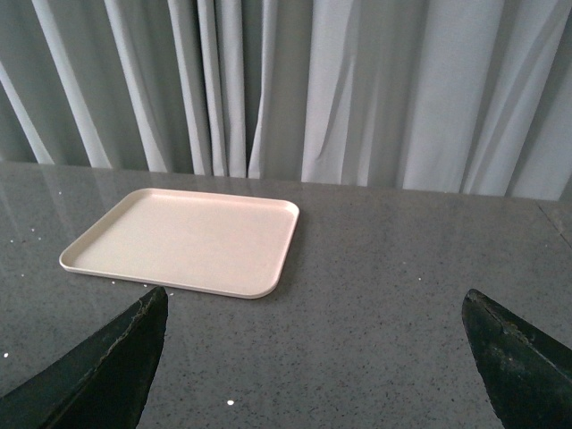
**What is the distance between the camera and the point at (419, 144) (inches)?**
23.8 inches

**From the camera, how far is the point at (480, 228) (inches)?**
21.9 inches

**Need the closer of the point at (235, 365) and the point at (412, 229) to the camera.**
The point at (235, 365)

**If I'm looking through this camera, how far away is the point at (484, 166) (inches)?**
23.8 inches

**I want to know how far the point at (484, 166) is from the point at (338, 347). Measure in inches.**
16.9 inches

**If I'm looking through this camera, how far away is the point at (73, 65) (inches)?**
25.0 inches

